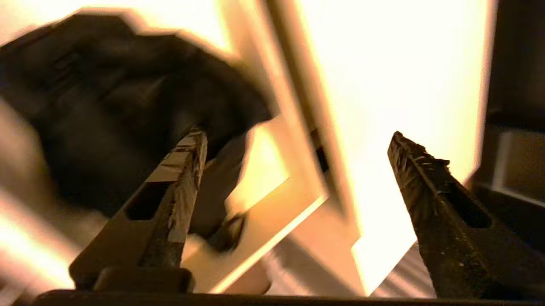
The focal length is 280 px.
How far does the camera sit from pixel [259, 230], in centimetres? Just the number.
34.9
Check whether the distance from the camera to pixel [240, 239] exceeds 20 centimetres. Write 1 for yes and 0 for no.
1
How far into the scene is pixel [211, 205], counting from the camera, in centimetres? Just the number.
32.2
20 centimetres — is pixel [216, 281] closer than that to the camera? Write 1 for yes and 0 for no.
0
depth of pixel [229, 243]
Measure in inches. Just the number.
13.0
